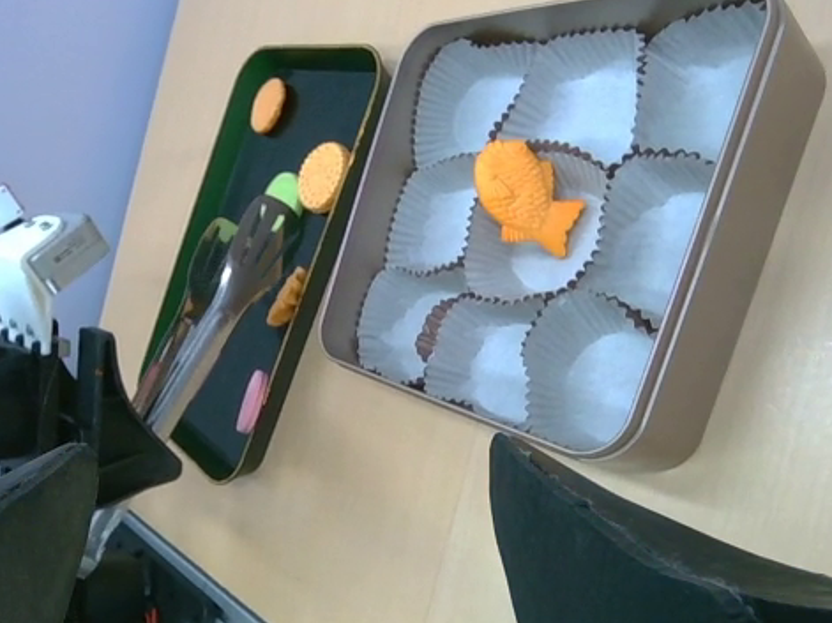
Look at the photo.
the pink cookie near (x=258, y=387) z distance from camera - 47.7 cm
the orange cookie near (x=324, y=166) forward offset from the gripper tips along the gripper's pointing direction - 32.4 cm
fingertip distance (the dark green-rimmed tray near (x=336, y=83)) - 41.4 cm
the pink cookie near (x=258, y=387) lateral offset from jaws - left 3.2 cm
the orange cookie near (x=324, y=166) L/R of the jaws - right
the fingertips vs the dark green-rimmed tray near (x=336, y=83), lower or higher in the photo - lower
